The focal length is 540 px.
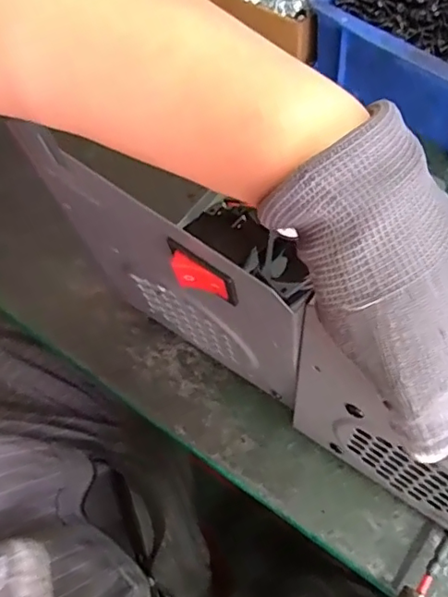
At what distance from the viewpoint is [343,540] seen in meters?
0.334

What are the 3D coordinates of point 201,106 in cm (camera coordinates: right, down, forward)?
(-0.5, -5.6, 16.4)

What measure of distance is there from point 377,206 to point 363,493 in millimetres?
250

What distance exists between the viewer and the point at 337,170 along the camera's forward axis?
14.9 cm

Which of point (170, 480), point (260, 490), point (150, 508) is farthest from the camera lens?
point (170, 480)

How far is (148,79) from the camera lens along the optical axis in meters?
0.170

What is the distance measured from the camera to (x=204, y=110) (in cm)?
16.4

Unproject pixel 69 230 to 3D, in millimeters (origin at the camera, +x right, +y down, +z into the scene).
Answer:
(-115, -52, 448)

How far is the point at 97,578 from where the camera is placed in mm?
390

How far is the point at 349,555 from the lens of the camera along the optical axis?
1.084 ft

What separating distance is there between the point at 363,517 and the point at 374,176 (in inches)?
10.26

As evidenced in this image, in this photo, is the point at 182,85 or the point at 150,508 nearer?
the point at 182,85

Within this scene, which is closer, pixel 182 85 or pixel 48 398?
pixel 182 85

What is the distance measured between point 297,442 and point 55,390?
260mm

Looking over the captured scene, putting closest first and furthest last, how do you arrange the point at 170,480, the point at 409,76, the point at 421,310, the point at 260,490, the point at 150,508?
the point at 421,310
the point at 260,490
the point at 409,76
the point at 150,508
the point at 170,480

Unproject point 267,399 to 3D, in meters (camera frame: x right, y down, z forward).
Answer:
(0.032, 0.071, 0.375)

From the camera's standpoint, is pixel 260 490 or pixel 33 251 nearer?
pixel 260 490

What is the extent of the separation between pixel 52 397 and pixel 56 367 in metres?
0.028

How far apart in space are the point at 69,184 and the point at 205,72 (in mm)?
109

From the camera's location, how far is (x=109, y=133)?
20.1cm

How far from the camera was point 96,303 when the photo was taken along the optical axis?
16.88 inches

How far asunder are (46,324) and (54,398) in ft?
0.397

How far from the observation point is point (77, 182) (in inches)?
9.55
